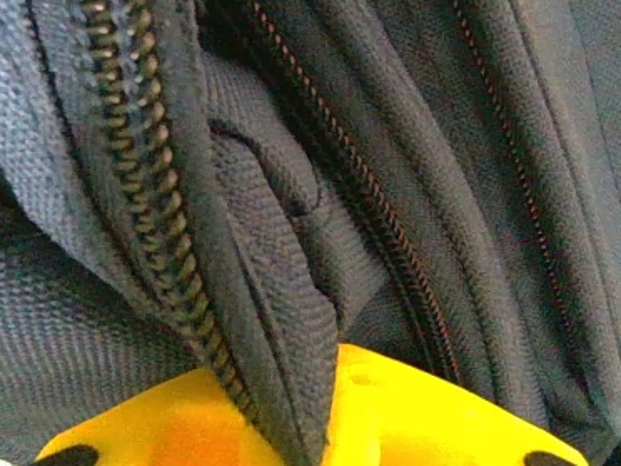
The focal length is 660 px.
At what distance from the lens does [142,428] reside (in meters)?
0.07

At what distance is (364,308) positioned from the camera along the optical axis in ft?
0.31

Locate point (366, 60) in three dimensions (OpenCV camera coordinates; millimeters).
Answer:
(7, -22, 83)

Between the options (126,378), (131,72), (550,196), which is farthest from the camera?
(550,196)

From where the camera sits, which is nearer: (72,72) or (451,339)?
(72,72)

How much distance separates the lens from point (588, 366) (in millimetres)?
126

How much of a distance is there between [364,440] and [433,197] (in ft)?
0.12

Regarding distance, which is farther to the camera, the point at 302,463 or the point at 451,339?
the point at 451,339

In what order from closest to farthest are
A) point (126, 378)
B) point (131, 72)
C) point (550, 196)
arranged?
1. point (131, 72)
2. point (126, 378)
3. point (550, 196)

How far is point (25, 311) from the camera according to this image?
0.07 meters

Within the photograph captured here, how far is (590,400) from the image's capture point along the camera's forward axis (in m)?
0.13

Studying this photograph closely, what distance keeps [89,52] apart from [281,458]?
41 mm

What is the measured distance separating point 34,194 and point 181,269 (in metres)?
0.02

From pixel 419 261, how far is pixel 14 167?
0.06 m

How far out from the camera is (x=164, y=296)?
0.06 metres

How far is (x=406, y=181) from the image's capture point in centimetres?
9.0

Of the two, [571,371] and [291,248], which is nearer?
[291,248]

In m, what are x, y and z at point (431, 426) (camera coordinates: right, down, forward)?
(0.013, 0.021, 0.073)

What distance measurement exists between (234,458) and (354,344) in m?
0.03

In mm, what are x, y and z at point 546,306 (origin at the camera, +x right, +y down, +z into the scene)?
(42, 13, 118)

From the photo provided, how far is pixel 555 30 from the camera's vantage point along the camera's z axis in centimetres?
10.7

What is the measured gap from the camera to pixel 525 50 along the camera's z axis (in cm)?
9.7
